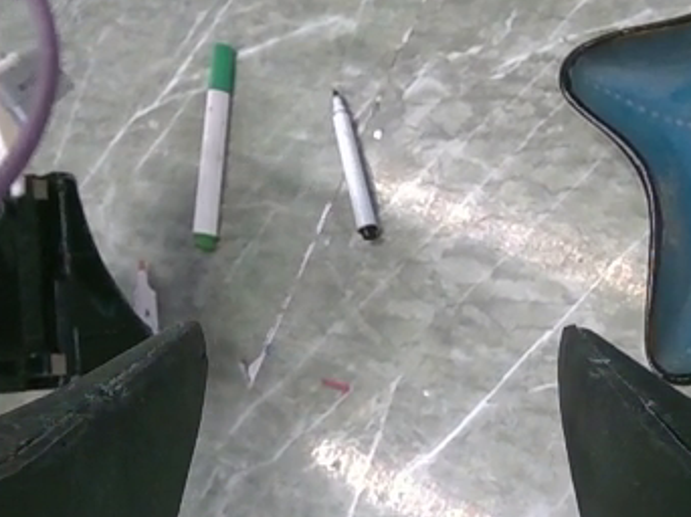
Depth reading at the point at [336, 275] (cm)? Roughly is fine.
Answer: 41
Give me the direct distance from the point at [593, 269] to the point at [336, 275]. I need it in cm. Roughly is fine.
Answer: 13
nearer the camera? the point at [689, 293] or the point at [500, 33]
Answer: point at [689, 293]
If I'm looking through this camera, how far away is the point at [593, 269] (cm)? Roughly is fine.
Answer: 35
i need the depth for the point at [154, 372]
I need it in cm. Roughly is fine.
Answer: 12
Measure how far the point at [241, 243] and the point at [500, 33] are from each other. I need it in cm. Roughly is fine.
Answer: 18
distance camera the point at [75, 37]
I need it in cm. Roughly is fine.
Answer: 55
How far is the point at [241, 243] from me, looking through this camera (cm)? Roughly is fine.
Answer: 45
